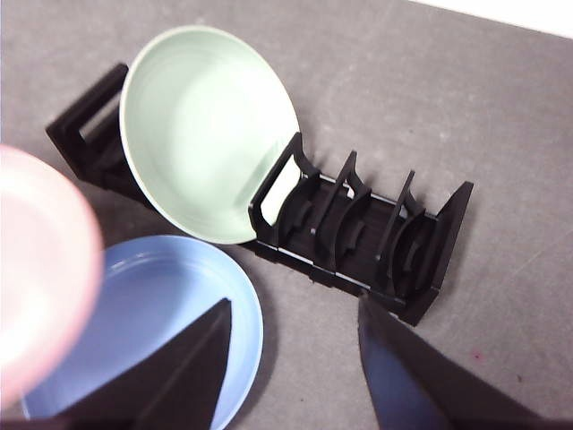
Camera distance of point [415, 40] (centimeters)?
61.0
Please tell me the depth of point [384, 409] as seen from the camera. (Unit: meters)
0.097
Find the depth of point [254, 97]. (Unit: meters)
0.431
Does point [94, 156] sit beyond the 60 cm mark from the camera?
no
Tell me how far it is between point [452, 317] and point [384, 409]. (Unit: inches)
12.2
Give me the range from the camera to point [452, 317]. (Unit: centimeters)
37.5
